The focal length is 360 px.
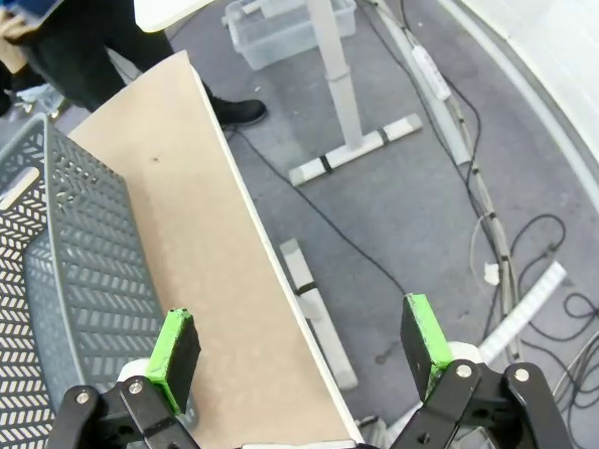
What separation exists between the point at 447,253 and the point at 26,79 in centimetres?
223.0

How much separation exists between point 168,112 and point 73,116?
6.174 feet

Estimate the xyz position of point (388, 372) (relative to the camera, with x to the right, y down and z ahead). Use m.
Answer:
(0.272, 0.457, 1.049)

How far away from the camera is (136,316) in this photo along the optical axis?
0.271 meters

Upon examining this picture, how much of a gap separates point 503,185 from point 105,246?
3.913 feet

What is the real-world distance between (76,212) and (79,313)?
88mm

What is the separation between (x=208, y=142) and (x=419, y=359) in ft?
0.992

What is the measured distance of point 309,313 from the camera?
1.142 metres

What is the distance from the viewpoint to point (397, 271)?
44.30 inches

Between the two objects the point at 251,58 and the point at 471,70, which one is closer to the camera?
the point at 471,70

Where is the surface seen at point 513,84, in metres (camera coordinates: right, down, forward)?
(0.824, -0.546, 1.178)

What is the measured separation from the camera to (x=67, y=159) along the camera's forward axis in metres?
0.272

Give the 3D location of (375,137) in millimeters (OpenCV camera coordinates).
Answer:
(261, -303, 1235)

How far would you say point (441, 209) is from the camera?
1.139 meters

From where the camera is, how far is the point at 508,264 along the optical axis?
1031 millimetres

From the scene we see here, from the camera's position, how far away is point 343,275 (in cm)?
116.6

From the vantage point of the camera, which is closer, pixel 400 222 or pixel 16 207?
pixel 16 207

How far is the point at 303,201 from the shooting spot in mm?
1269

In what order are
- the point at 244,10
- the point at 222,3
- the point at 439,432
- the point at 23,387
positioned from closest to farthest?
the point at 439,432 < the point at 23,387 < the point at 244,10 < the point at 222,3

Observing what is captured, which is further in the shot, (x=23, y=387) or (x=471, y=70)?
(x=471, y=70)

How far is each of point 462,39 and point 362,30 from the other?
42.8 cm

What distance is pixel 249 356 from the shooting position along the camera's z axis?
0.284 m

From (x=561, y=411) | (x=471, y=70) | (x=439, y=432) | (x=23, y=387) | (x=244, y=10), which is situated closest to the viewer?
(x=439, y=432)
